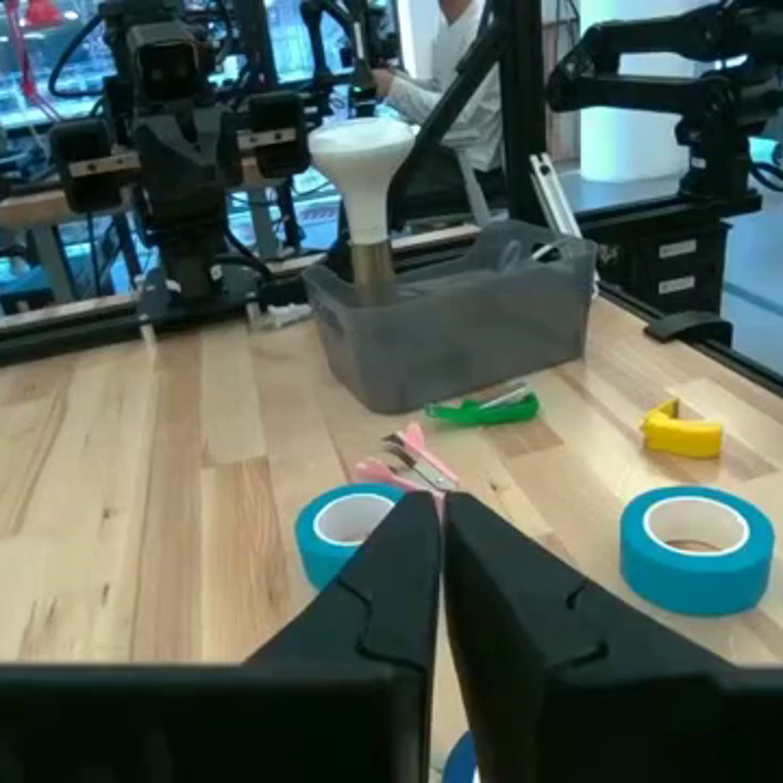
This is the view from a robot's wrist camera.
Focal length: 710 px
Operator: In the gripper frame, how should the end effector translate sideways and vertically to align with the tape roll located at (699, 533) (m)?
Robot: right: 0.134, then down: 0.109
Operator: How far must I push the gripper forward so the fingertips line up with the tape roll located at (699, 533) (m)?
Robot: 0.179
